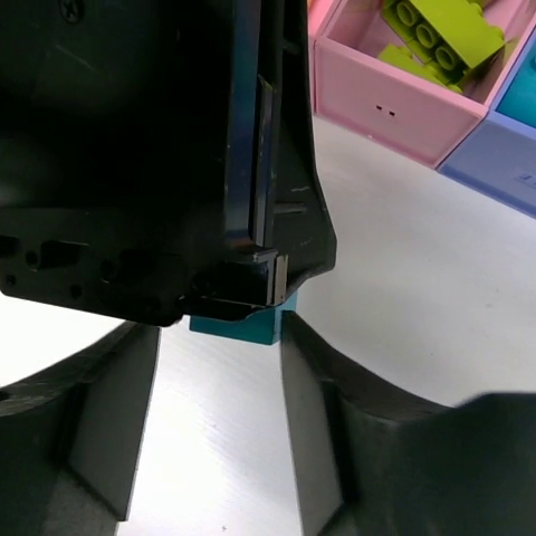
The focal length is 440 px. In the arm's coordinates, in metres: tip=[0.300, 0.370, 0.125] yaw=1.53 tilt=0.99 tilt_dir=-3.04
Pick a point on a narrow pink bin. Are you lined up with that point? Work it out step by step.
Narrow pink bin: at (414, 116)
Where the gripper would land if lowered straight down: (221, 320)
Error right in the image: about 0.077 m
Error up in the image: about 0.092 m
Image right, in the arm's axes = (cos(yaw), sin(yaw)) = (cos(1.53), sin(1.53)) = (0.041, 0.999)
Image up, in the arm's axes = (-sin(yaw), cos(yaw)) = (-0.999, 0.041)
Move = error right * image right + error up * image up = 0.077 * (0.041, 0.999) + 0.092 * (-0.999, 0.041) = (-0.089, 0.081) m
Goal = tip + move = (0.300, 0.370) + (-0.089, 0.081) = (0.211, 0.451) m
Distance to move = sqrt((-0.089)^2 + 0.081^2) = 0.120 m
Lined up (within 0.02 m)? 0.120 >= 0.02, so no
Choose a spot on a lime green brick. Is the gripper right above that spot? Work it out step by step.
Lime green brick: at (396, 56)
Where the gripper would land if lowered straight down: (221, 320)
Error right in the image: about 0.072 m
Error up in the image: about 0.129 m
Image right, in the arm's axes = (cos(yaw), sin(yaw)) = (cos(1.53), sin(1.53)) = (0.041, 0.999)
Image up, in the arm's axes = (-sin(yaw), cos(yaw)) = (-0.999, 0.041)
Move = error right * image right + error up * image up = 0.072 * (0.041, 0.999) + 0.129 * (-0.999, 0.041) = (-0.126, 0.077) m
Goal = tip + move = (0.300, 0.370) + (-0.126, 0.077) = (0.174, 0.447) m
Distance to move = sqrt((-0.126)^2 + 0.077^2) = 0.148 m
Lined up (within 0.02 m)? 0.148 >= 0.02, so no
